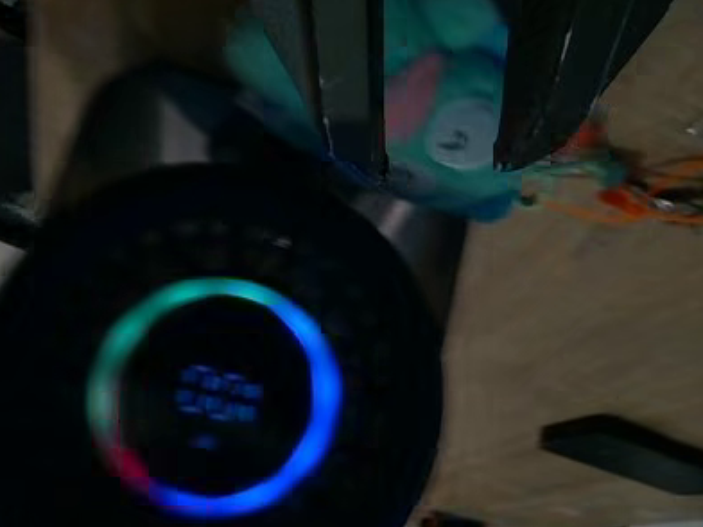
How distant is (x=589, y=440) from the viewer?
516 mm

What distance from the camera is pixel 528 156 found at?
0.103 meters

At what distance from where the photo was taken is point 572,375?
44.1 centimetres

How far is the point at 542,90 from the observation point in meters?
0.086

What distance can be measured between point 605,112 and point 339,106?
0.164m

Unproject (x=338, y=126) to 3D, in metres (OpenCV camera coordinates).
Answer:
(-0.001, -0.018, 0.092)

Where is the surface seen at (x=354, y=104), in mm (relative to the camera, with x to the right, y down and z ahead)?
(1, -20, 89)

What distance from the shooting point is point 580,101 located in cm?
8.7

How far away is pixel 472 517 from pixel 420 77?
0.827 m

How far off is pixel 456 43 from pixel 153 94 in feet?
0.361

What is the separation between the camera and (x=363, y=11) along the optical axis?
7.6 cm

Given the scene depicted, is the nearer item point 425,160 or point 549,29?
point 549,29

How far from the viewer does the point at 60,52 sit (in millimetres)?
258

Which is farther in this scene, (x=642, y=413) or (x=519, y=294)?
(x=642, y=413)

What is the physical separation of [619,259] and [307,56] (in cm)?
25.7

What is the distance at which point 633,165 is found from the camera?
0.248m

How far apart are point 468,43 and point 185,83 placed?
0.103 meters

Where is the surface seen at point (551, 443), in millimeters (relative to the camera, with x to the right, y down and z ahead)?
(153, 137, 544)

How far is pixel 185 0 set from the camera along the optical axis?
0.222 m

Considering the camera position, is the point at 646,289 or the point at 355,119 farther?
the point at 646,289

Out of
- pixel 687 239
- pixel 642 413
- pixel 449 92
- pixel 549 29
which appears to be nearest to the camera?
pixel 549 29

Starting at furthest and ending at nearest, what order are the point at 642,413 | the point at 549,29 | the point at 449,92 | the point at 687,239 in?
1. the point at 642,413
2. the point at 687,239
3. the point at 449,92
4. the point at 549,29

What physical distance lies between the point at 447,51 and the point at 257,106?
0.062m
